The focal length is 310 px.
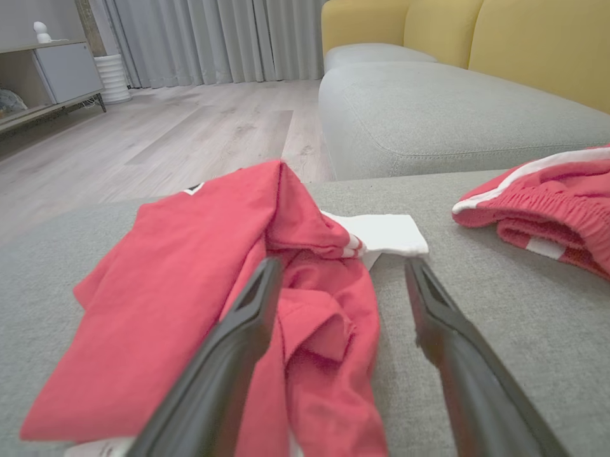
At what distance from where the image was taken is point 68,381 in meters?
0.113

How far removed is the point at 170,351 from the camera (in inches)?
4.44

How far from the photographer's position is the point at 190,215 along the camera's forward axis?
0.543ft

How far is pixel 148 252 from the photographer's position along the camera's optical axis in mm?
153

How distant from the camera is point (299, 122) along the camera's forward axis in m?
1.917

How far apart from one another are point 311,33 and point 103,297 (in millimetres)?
3540

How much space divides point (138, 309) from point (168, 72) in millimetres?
3791

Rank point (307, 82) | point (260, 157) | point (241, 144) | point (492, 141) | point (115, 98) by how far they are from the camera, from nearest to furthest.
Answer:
point (492, 141) → point (260, 157) → point (241, 144) → point (115, 98) → point (307, 82)

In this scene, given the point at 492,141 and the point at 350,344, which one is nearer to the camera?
the point at 350,344

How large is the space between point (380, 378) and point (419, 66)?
1175mm

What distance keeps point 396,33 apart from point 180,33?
208.0 centimetres

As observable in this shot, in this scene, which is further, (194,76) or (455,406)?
(194,76)

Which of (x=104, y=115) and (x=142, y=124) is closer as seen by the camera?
(x=142, y=124)

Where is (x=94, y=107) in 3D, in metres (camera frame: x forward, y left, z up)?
(2.682, 1.676, 0.971)

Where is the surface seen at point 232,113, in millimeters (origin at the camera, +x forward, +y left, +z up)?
(2208, 485, 778)

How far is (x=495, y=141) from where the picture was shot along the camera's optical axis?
19.26 inches

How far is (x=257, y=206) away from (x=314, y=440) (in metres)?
0.101

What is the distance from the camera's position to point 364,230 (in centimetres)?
19.7

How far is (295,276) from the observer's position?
15.4 cm

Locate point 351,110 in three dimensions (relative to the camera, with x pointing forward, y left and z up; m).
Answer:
(0.762, -0.114, 0.289)

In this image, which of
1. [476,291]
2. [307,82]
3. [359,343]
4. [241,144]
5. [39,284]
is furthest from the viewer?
[307,82]

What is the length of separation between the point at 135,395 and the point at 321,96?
1.281 m

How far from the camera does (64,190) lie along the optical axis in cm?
133.1
